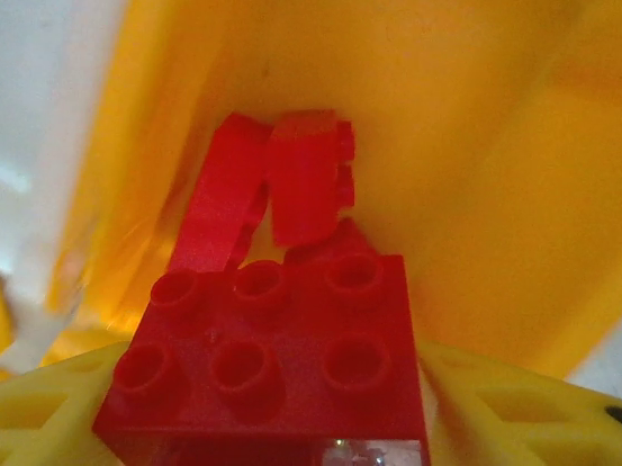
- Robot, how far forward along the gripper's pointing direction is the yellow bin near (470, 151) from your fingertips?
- 0.081 m
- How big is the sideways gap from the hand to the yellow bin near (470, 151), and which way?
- right by 0.072 m
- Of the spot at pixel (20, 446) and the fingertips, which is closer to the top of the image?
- the fingertips
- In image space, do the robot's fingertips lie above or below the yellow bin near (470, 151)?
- below
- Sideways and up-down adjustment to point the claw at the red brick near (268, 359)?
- left by 0.001 m and up by 0.022 m
